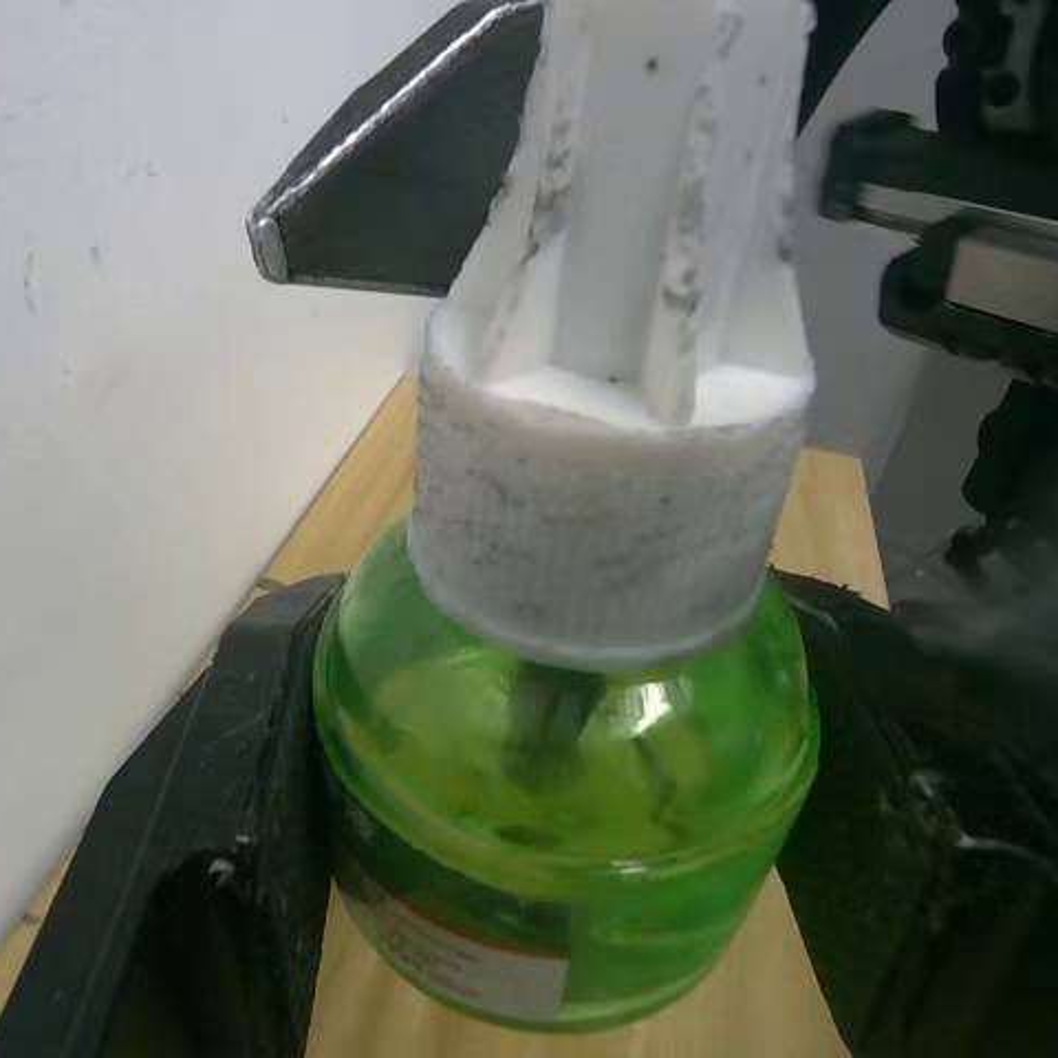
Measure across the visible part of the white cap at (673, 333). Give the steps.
Actual size ≈ 2.4 cm
Opposite edges: (434, 315), (805, 344)
Size in pixels = sqrt((805 - 434)^2 + (344 - 315)^2) = 372 px
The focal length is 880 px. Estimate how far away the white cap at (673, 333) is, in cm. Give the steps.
Depth = focal length * actual size / size in pixels = 880 * 2.4 / 372 = 5.7 cm
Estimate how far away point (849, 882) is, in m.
0.07
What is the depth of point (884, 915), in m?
0.06
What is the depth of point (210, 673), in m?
0.07
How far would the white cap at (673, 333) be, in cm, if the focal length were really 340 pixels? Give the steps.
Depth = focal length * actual size / size in pixels = 340 * 2.4 / 372 = 2.2 cm
